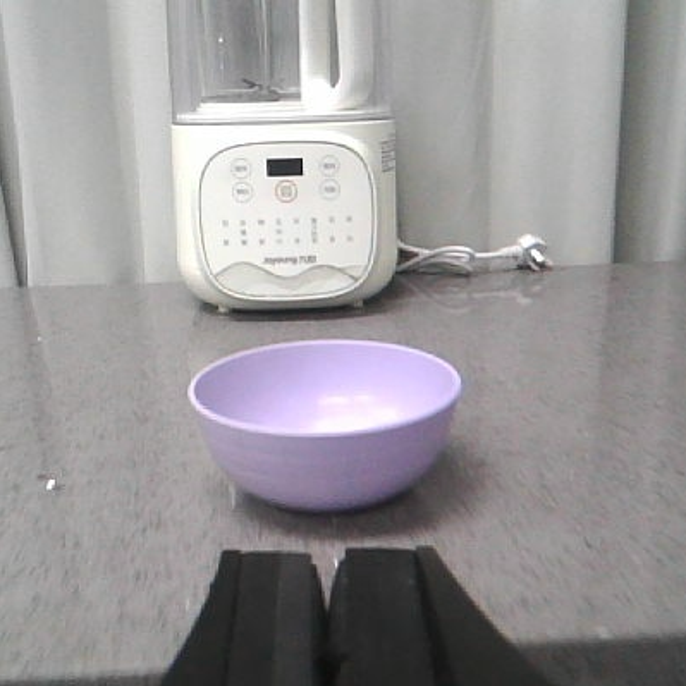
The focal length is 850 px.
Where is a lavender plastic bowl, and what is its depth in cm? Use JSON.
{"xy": [355, 396], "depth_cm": 47.4}
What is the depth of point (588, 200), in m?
0.908
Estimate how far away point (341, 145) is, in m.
0.699
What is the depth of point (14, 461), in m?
0.483
